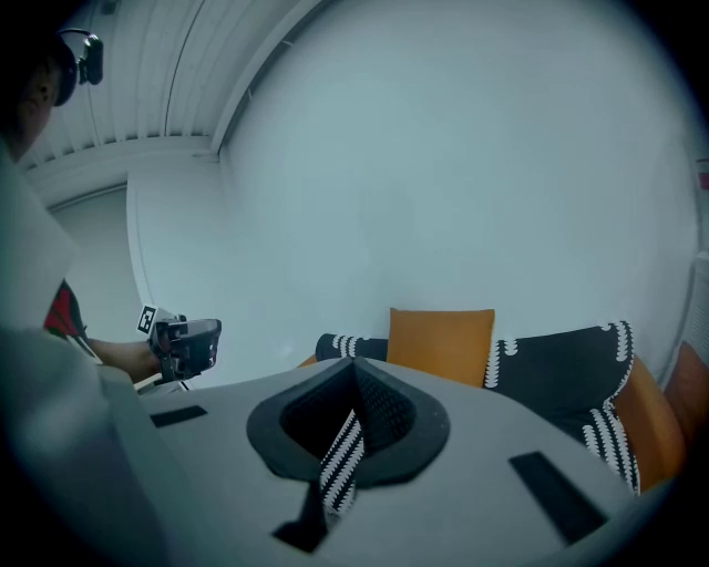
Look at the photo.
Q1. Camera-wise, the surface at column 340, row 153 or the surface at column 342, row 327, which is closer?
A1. surface at column 340, row 153

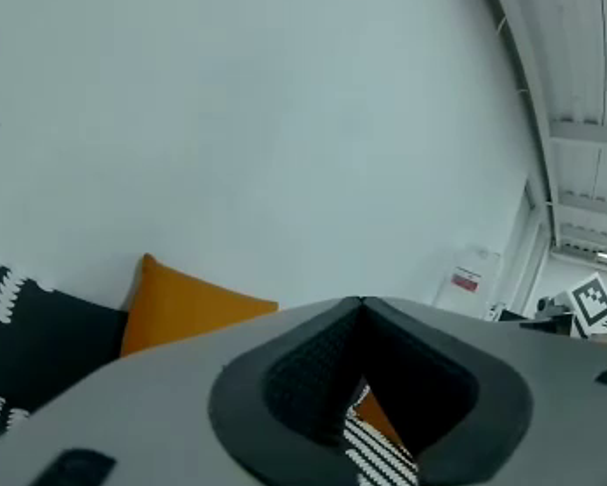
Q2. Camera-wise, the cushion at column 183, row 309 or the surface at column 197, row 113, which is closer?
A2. surface at column 197, row 113

